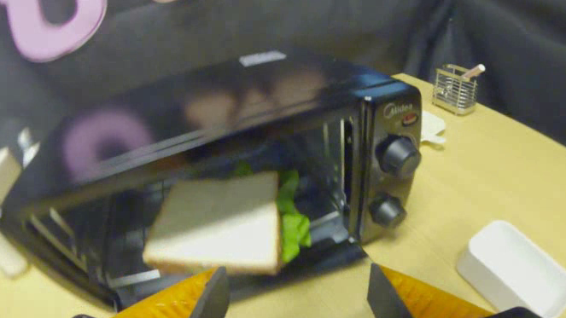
<question>camera to pixel (233, 11) distance pls
(in cm) Leave out the unit.</question>
<answer>51.5</answer>
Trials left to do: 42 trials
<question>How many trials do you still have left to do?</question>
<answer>42 trials</answer>
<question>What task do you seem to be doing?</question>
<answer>Handling a sandwich at the toaster oven</answer>
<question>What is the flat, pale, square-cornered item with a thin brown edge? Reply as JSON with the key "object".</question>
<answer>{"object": "slice of bread"}</answer>
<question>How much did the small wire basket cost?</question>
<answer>I can't tell the basket's price from a photo.</answer>
